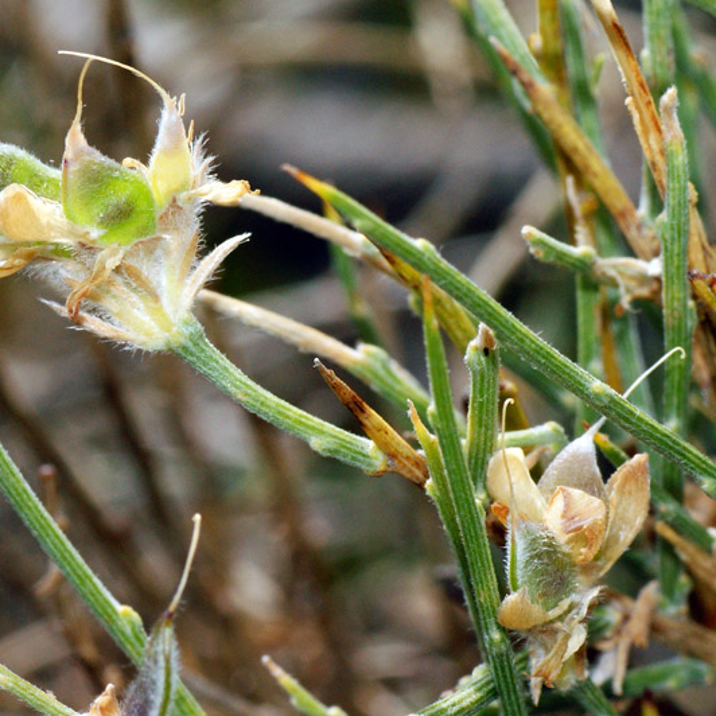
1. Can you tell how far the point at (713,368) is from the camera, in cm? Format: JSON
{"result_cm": 10.2}
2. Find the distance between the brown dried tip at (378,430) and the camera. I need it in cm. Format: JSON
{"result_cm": 9.2}
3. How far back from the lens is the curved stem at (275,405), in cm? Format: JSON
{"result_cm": 9.0}
